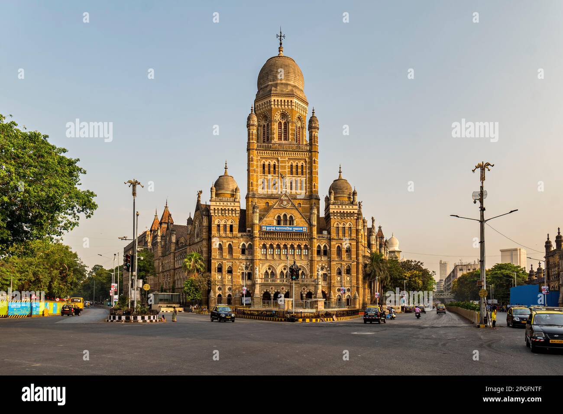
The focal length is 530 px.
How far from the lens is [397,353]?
18.5 meters

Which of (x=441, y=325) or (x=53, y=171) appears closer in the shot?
(x=53, y=171)

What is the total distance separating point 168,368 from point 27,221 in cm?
2366

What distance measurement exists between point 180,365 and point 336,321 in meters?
35.5

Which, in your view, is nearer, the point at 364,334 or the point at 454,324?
the point at 364,334

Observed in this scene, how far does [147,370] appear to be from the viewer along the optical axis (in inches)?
534

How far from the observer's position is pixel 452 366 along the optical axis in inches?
580

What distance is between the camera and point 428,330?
33219 mm

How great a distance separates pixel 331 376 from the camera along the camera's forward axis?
41.9 feet

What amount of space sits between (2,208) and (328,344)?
21.5 meters

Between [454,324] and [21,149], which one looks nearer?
[21,149]

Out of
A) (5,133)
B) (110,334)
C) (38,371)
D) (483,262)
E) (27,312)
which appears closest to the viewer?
(38,371)

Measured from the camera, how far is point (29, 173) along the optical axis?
104ft

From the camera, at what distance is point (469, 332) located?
101 ft

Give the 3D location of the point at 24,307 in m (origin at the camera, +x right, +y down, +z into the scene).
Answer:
(-27.24, 10.69, 56.53)

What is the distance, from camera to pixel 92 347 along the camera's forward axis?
19.9 m

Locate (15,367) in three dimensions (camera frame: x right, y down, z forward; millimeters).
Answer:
(-6933, 4180, 13875)

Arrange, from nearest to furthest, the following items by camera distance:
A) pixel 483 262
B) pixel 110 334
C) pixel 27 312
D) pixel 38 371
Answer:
1. pixel 38 371
2. pixel 110 334
3. pixel 483 262
4. pixel 27 312

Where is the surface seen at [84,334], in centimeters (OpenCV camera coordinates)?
(-1013, 654, 2741)

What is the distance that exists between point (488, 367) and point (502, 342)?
9.81 m

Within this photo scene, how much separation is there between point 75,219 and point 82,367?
23.2 m

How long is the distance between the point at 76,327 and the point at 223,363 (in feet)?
75.4

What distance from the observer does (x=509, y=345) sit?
72.3 feet
